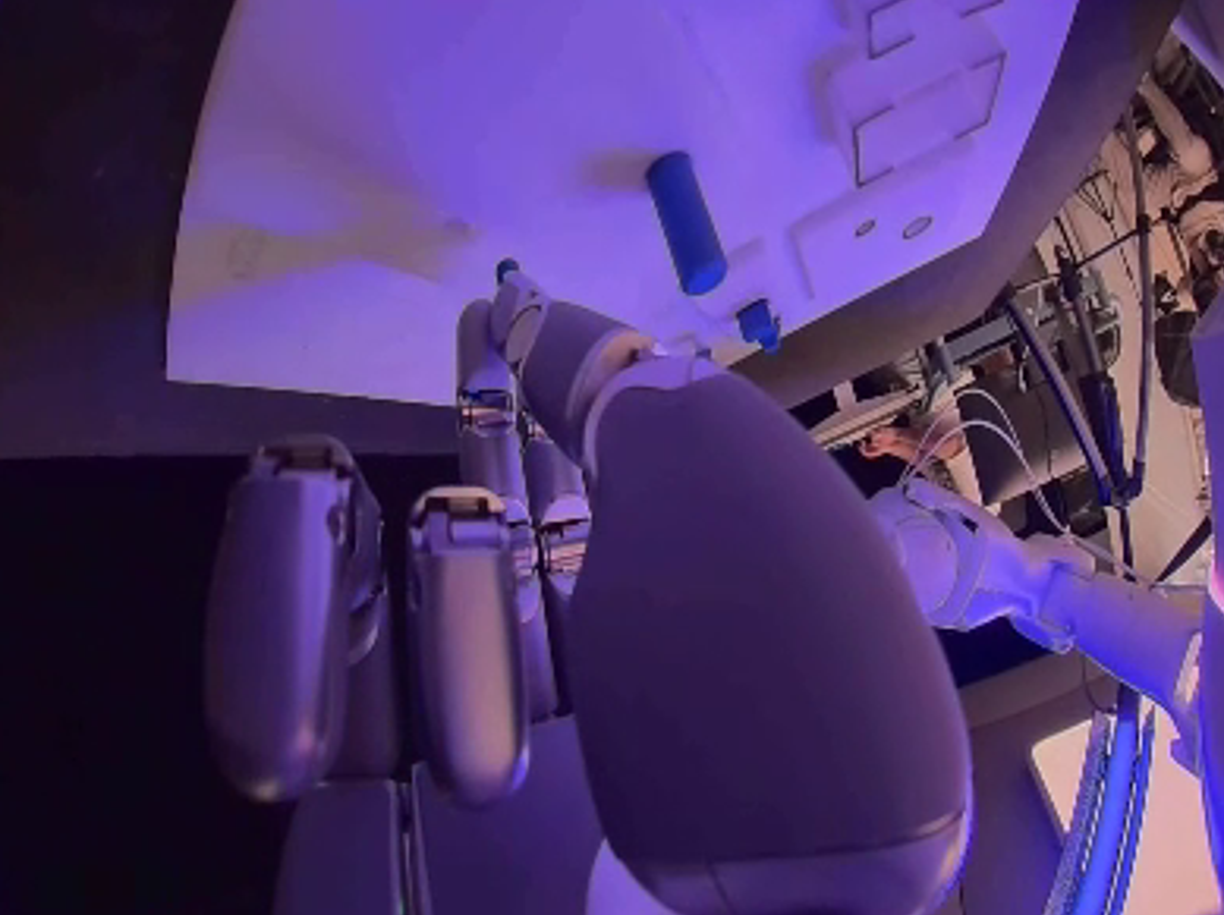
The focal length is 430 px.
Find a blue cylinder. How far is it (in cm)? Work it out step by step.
Location: (687, 227)
Edge pixels: (665, 155), (709, 290)
Span in pixels = sqrt((709 - 665)^2 + (290 - 155)^2) = 142 px
Physical span ≈ 4.2 cm
Depth = focal length * physical span / span in pixels = 430 * 4.2 / 142 = 12.7 cm
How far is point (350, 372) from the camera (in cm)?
19.2
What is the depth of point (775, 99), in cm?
12.6
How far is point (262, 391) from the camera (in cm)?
17.5
